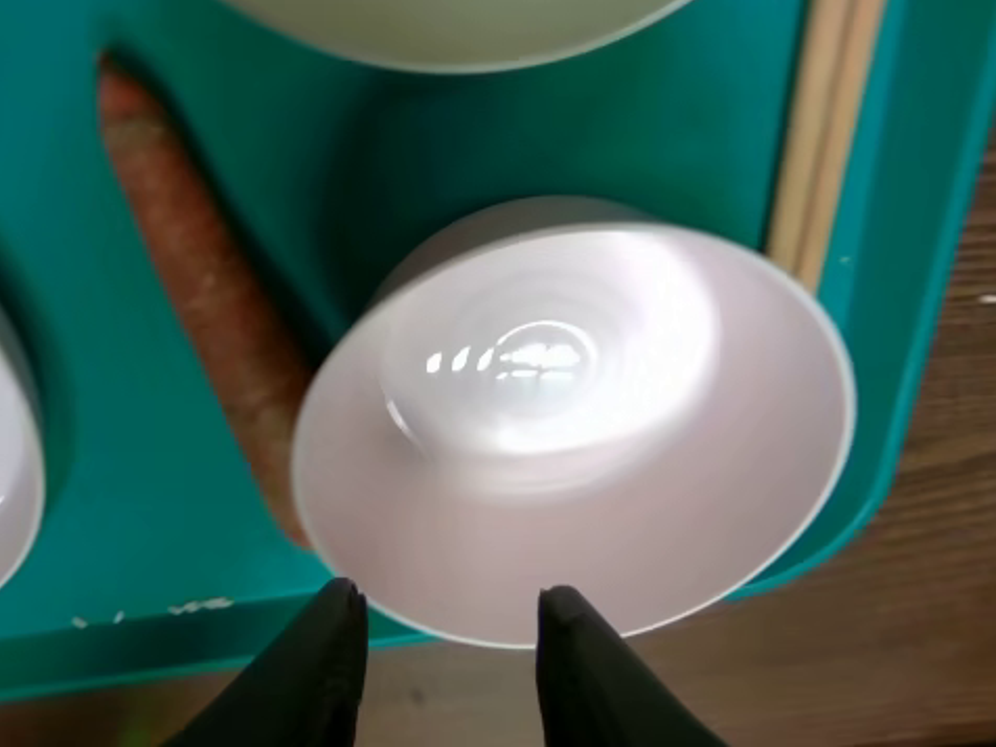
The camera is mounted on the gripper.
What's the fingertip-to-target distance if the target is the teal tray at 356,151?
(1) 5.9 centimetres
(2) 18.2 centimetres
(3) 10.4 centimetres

(3)

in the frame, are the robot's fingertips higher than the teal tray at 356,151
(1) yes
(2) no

(2)

